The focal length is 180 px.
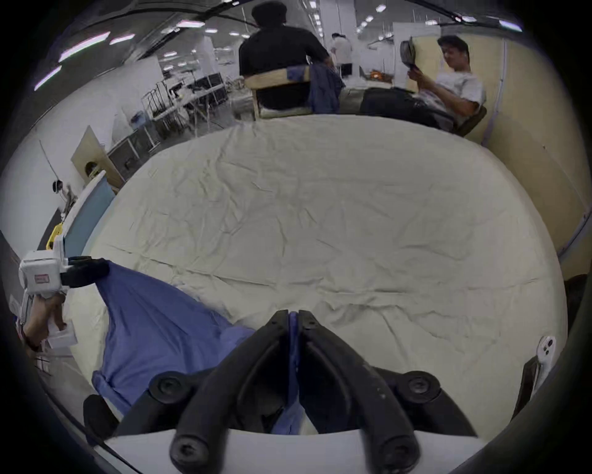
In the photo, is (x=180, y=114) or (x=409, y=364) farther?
(x=180, y=114)

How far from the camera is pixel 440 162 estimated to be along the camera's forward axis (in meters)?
0.371

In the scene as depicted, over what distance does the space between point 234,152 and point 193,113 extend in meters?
5.112

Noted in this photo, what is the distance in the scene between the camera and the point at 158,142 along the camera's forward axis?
3.203 m

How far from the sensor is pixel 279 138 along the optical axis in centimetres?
52.5

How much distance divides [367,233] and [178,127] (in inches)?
209.48

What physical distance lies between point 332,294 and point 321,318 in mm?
35

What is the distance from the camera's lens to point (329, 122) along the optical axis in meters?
0.570

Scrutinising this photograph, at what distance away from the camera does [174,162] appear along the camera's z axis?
59.7 cm

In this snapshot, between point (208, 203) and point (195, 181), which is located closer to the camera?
point (208, 203)

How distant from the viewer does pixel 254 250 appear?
0.283m

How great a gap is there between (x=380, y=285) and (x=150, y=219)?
57.4 centimetres

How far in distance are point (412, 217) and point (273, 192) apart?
11.05 inches

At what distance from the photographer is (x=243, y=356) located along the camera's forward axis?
2.40 inches

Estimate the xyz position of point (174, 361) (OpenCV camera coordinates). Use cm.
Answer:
(-17.6, 17.9, 16.8)

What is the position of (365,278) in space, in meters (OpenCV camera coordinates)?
(0.097, 0.058, 0.229)

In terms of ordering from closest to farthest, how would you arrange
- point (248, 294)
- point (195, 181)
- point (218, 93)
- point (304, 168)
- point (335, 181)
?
1. point (248, 294)
2. point (335, 181)
3. point (304, 168)
4. point (195, 181)
5. point (218, 93)

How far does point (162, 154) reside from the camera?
0.748 meters

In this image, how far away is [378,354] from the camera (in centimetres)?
16.9

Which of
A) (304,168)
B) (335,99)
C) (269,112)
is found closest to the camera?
(304,168)

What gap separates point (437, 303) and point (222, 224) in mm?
395

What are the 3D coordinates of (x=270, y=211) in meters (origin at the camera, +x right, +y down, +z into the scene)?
(-0.050, -0.049, 0.328)

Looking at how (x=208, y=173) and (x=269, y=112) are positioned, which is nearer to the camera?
(x=208, y=173)
